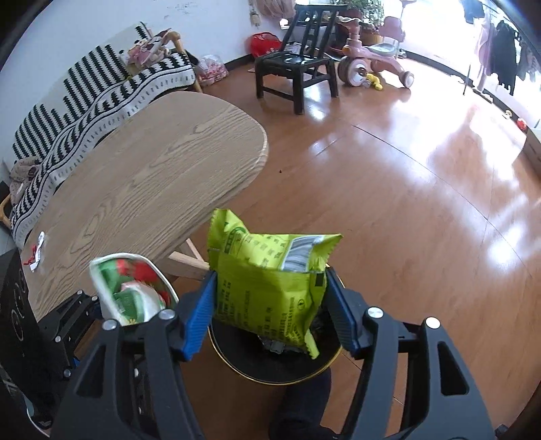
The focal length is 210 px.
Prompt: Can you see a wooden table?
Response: Yes.

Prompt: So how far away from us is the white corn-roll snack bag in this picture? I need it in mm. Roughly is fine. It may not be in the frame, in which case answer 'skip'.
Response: skip

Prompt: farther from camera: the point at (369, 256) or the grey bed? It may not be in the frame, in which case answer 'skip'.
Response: skip

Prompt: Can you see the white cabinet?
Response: No.

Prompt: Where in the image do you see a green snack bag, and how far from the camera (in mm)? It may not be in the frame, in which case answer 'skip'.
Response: (266, 284), 102 mm

